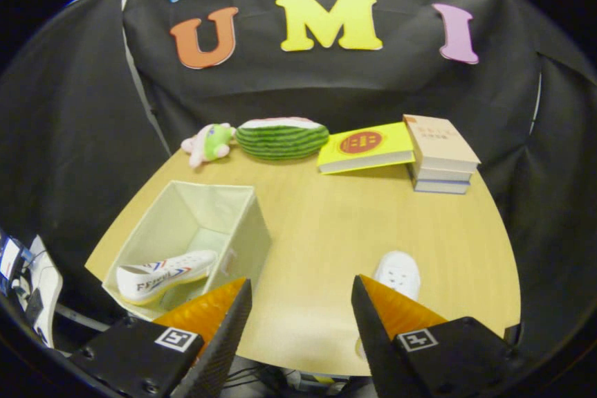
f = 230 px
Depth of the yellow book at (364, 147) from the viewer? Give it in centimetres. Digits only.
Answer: 60.0
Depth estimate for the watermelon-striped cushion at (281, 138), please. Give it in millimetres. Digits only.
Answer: 627
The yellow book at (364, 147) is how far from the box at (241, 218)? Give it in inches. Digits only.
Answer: 16.8
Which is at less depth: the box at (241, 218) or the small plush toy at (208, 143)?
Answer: box
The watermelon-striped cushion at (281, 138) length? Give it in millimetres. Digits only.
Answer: 290
